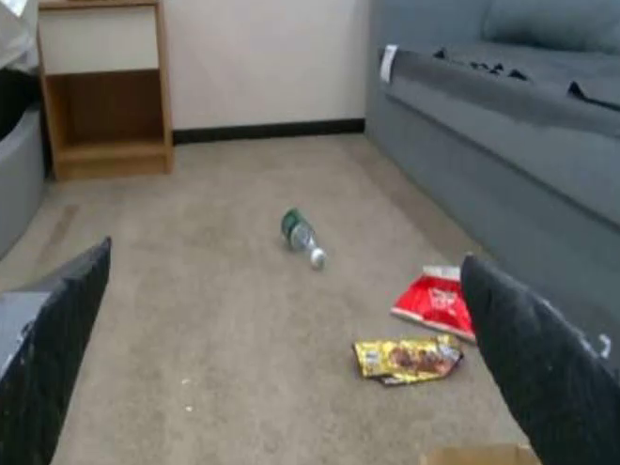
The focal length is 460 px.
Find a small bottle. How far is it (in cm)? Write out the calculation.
Pixel: (298, 232)
Edges: (286, 213), (320, 268)
Size in the image = sqrt((320 - 286)^2 + (268 - 213)^2) = 65 px
Physical size: about 14.4 cm
Distance from the camera = focal length * physical size / size in the image = 460 * 14.4 / 65 = 101.9 cm
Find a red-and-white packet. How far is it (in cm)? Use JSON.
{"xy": [433, 302], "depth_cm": 88.7}
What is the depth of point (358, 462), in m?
0.65
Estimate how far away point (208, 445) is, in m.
0.67
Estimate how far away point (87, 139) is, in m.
1.75
